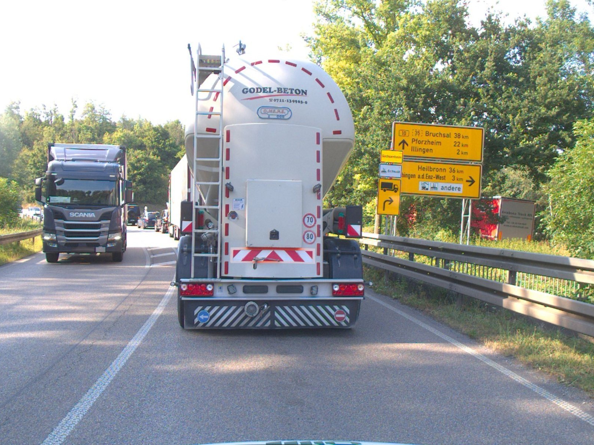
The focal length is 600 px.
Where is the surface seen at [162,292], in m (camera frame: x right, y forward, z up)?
(-2.74, 12.10, -1.35)

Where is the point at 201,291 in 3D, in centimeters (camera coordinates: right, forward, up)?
(-121, 760, -84)

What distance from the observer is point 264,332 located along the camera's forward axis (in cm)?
805

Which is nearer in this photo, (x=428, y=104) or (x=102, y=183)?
(x=102, y=183)

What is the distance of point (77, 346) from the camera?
6923 millimetres

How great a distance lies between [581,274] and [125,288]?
8738 mm

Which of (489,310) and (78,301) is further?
(78,301)

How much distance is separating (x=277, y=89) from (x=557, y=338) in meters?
4.81

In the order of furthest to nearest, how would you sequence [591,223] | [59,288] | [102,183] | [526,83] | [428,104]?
[526,83]
[428,104]
[102,183]
[591,223]
[59,288]

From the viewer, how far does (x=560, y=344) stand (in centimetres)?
751

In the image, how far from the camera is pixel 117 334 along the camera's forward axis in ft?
25.2

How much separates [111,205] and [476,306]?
527 inches

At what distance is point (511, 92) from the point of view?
79.9ft

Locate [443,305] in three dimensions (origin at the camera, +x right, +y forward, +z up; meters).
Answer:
(2.53, 10.50, -1.37)

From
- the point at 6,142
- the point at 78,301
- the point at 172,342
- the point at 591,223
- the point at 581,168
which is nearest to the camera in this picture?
the point at 172,342

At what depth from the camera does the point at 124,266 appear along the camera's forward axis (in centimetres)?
1817

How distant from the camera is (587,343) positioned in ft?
25.3

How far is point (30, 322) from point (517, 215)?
3838cm

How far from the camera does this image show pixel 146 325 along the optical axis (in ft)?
27.6

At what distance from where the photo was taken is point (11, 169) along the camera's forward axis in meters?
46.2

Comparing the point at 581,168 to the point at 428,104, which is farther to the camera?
the point at 428,104

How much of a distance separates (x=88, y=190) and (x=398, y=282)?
42.2 ft

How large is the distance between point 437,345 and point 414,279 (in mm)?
5032
